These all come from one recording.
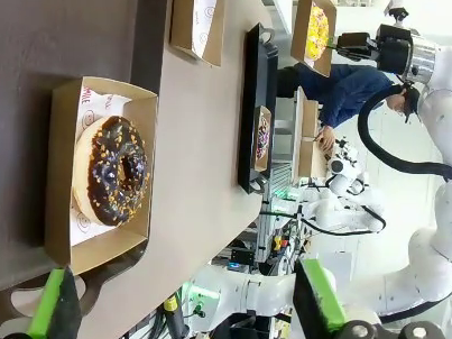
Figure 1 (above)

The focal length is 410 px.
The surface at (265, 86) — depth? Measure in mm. 999mm, roughly.
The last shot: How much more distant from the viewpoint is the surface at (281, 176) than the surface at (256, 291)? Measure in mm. By about 1712mm.
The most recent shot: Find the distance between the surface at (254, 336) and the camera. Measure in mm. 3021mm, roughly.
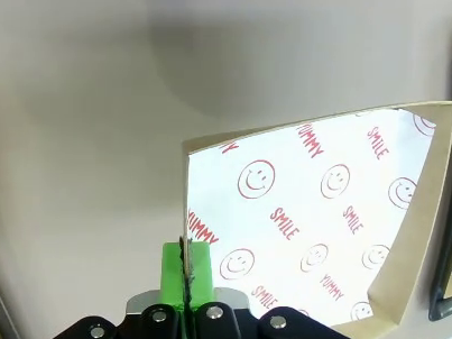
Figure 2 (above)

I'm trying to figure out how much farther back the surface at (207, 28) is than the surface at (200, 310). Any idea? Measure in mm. The surface at (207, 28) is farther by 205mm.
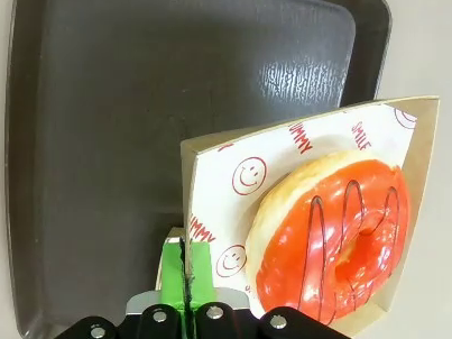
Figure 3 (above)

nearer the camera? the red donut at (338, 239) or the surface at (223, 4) The red donut at (338, 239).
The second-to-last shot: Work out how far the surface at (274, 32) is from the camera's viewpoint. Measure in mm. It's about 329mm away.
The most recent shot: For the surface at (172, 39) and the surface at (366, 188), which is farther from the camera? The surface at (172, 39) is the more distant one.
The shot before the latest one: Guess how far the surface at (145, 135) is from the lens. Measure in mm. It's 332mm away.
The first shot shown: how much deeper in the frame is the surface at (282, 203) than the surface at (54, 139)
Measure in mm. My estimate is 2547mm.
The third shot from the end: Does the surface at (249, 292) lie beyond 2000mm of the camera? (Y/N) N
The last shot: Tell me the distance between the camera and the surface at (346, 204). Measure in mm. Close to 160mm.
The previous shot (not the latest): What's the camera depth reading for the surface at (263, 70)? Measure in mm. 338mm, roughly.
